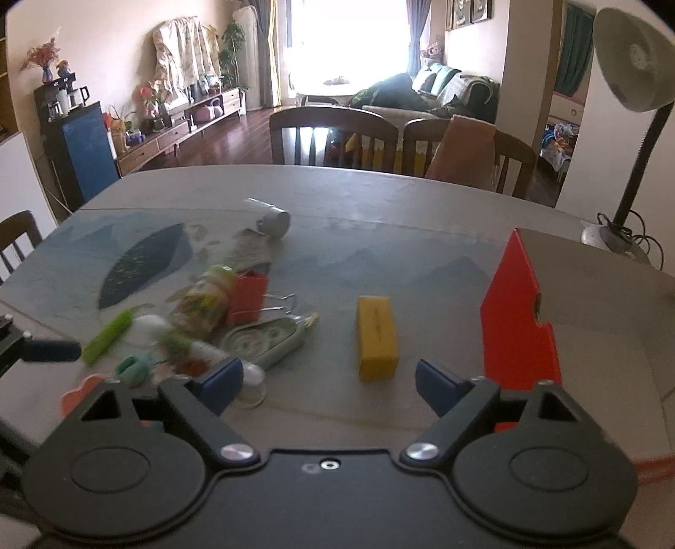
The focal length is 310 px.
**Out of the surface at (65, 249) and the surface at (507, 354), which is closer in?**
The surface at (507, 354)

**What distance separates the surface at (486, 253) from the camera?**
0.387 metres

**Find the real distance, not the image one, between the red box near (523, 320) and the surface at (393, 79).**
2.211 metres

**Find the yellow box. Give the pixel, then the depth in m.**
(377, 338), 0.252 metres

